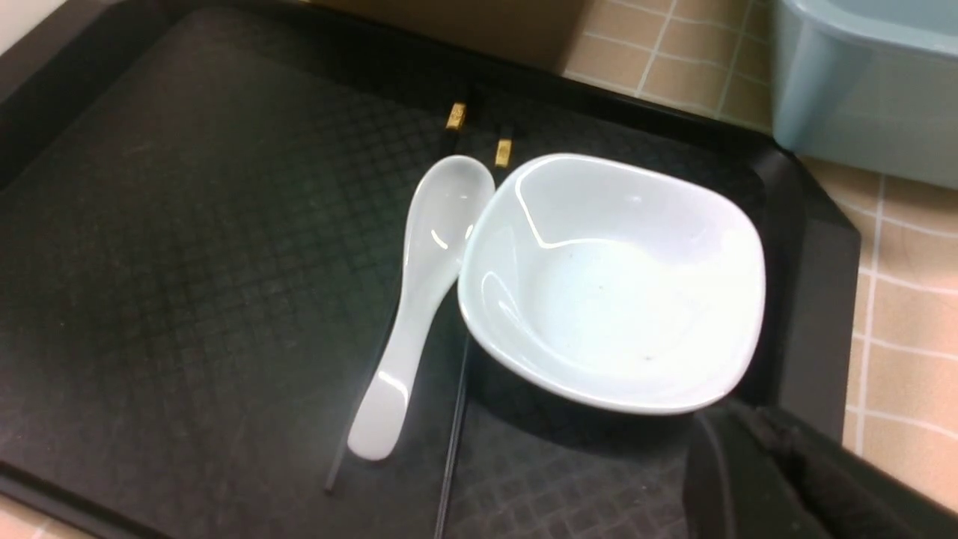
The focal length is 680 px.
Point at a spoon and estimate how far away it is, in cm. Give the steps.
Location: (457, 186)
Endpoints: (353, 452), (467, 157)
Size in the image = sqrt((467 - 353)^2 + (452 - 157)^2) = 316 px
True size: about 14.8 cm
Depth = focal length * true size / size in the image = 680 * 14.8 / 316 = 31.8 cm
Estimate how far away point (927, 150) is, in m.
0.339
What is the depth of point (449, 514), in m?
0.272
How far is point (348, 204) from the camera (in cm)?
35.5
